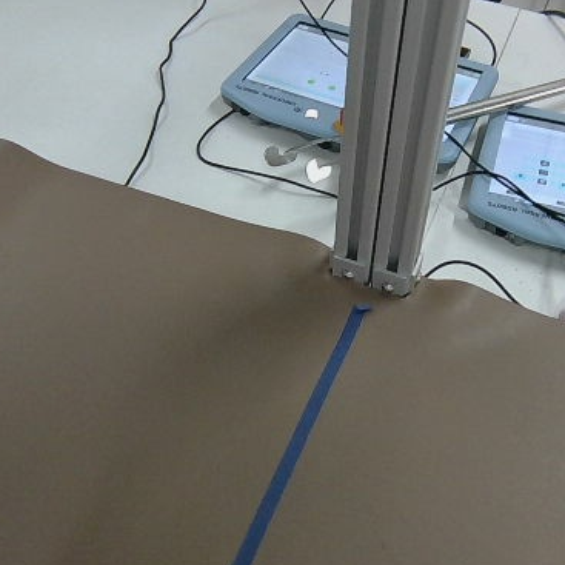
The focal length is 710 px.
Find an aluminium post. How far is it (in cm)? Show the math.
Location: (394, 96)
Opposite edges: (346, 77), (449, 96)
Apparent size = √((449 − 346)² + (96 − 77)²) = 105 px
Real size ≈ 6.3 cm
Depth = focal length × real size ÷ apparent size = 710 × 6.3 ÷ 105 = 42.6 cm
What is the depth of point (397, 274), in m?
0.53
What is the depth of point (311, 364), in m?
0.50
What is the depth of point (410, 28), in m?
0.39
